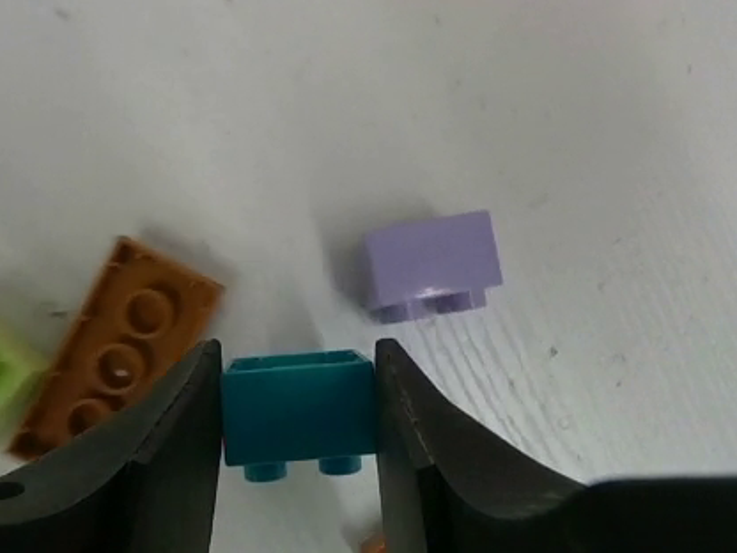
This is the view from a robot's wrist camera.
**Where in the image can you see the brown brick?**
(x=119, y=348)

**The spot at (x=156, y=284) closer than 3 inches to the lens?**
No.

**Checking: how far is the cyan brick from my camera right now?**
5.6 inches.

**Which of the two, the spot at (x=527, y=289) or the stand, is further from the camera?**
No stand in view, so I can't say.

